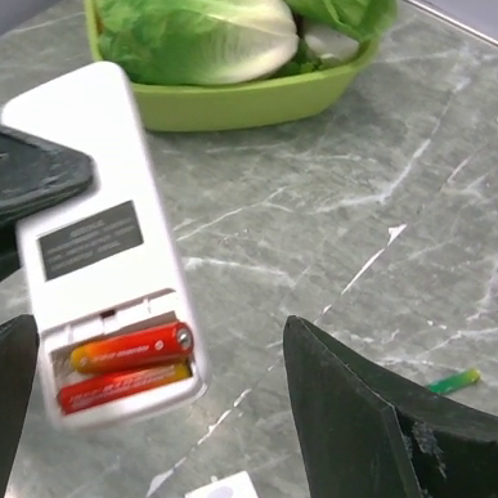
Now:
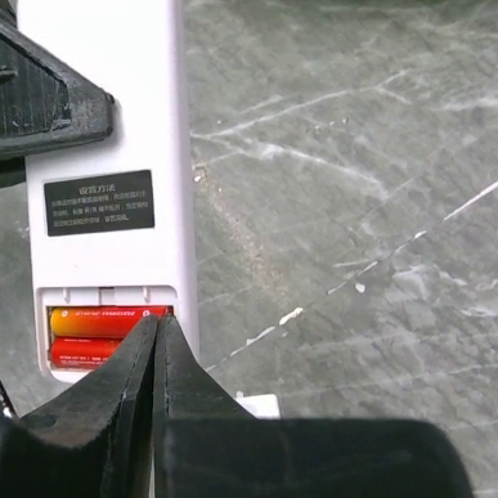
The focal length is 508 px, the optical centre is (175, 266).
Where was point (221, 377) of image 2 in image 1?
[194, 467]
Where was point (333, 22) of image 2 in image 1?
[219, 160]
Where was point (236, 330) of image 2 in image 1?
[197, 420]
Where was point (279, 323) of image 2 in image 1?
[234, 405]
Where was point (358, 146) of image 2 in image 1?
[261, 248]
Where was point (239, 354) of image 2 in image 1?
[206, 441]
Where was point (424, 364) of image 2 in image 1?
hidden
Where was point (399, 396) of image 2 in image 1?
hidden
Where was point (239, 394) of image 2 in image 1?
[213, 479]
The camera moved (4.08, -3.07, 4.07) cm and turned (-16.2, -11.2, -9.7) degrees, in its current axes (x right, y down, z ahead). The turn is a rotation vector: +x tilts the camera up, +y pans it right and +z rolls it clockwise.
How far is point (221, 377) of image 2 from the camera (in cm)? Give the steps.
In image 1: (194, 467)
Lens distortion: small
Corrected for the turn = (194, 467) rotated by (16.2, 11.2, 9.7) degrees = (270, 325)
Parallax in y = 325 − 377 = -52 px
Pixels from centre = 325 − 266 = 59 px
Depth = (focal length × move down − pixels from centre × move ahead) ÷ parallax = (508 × (-3.07) − 59 × 4.07) ÷ (-52) = (-1559.56 − 240.13) ÷ (-52) = -1799.69 ÷ (-52) = 34.6 cm
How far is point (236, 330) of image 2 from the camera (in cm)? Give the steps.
In image 1: (197, 420)
Lens distortion: small
Corrected for the turn = (197, 420) rotated by (16.2, 11.2, 9.7) degrees = (281, 284)
Parallax in y = 284 − 330 = -46 px
Pixels from centre = 284 − 266 = 18 px
Depth = (focal length × move down − pixels from centre × move ahead) ÷ parallax = (508 × (-3.07) − 18 × 4.07) ÷ (-46) = (-1559.56 − 73.26) ÷ (-46) = -1632.82 ÷ (-46) = 35.5 cm
